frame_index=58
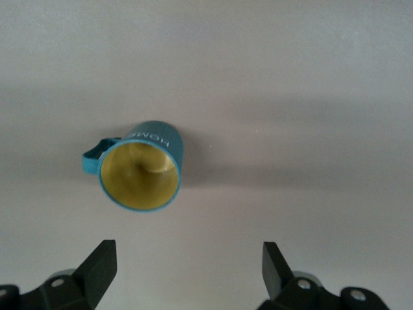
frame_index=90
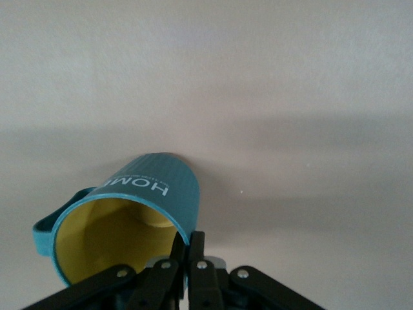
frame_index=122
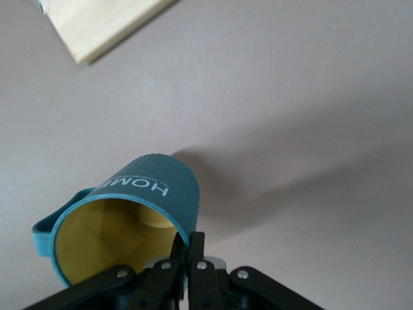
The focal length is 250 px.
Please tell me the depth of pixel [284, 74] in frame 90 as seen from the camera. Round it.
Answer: 8 inches
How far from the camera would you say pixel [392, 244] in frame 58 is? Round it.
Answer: 16 inches
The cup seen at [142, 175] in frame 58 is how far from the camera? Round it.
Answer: 13 inches
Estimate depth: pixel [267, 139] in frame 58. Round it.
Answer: 13 inches
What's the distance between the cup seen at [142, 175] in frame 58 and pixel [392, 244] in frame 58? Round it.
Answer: 16 inches
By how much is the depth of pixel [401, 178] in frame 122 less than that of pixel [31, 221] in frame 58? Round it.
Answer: 6 inches
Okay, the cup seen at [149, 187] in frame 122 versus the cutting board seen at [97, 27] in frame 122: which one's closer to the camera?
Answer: the cup
